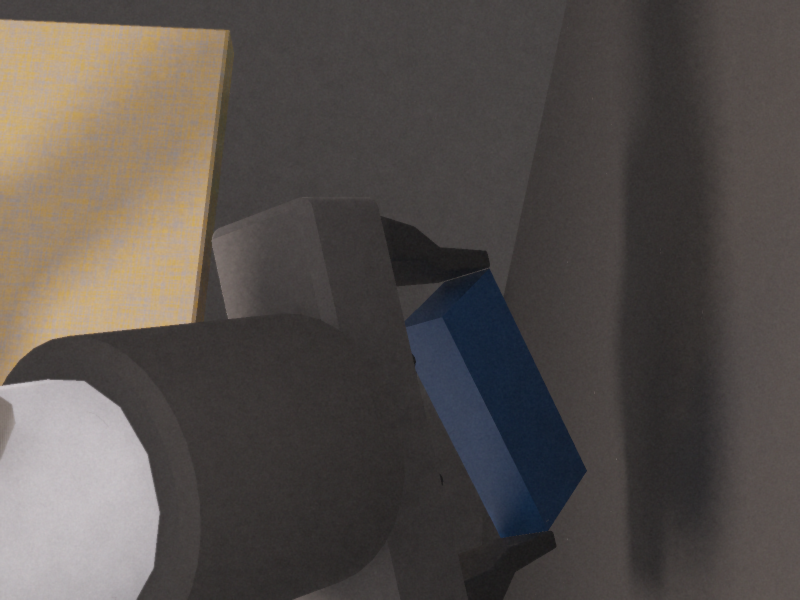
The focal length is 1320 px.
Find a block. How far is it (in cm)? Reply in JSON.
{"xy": [494, 404], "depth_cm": 40.7}
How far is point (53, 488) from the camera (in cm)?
25.1
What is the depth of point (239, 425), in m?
0.282
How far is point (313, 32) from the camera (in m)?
1.538
